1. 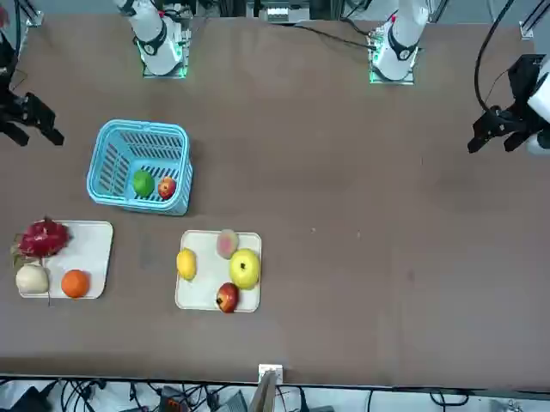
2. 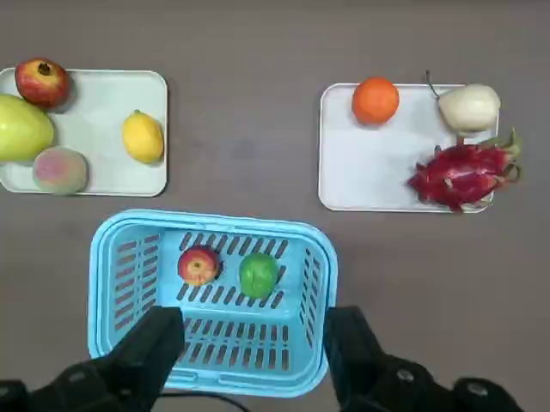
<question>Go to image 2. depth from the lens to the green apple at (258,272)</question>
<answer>53.2 cm.</answer>
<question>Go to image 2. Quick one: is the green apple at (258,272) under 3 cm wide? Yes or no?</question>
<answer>No.</answer>
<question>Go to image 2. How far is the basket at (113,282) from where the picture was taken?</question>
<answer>45.4 cm.</answer>
